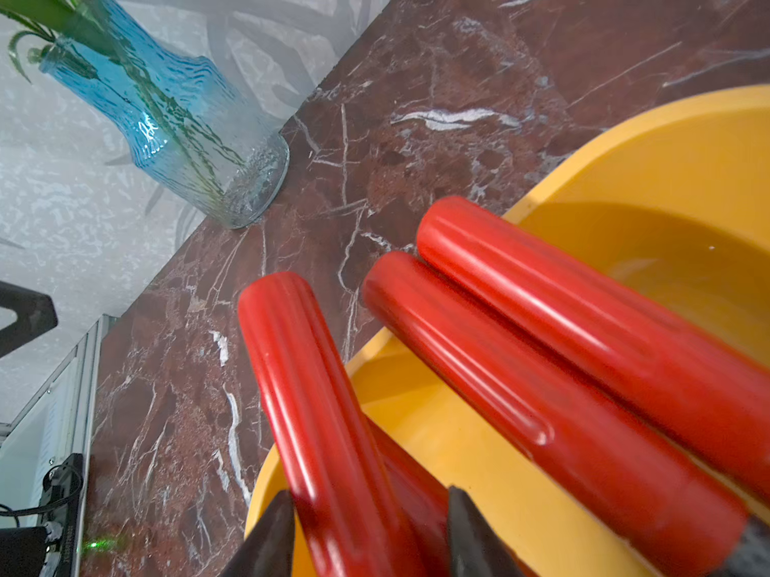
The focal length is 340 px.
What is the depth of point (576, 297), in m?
0.09
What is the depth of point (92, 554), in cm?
33.1
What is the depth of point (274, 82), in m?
0.45
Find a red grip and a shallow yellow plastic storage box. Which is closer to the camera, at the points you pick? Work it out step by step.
Red grip: pixel (737, 414), depth ~ 7.4 cm
Shallow yellow plastic storage box: pixel (713, 202), depth ~ 12.3 cm
Comparison: 7.4 < 12.3
Closer: red grip
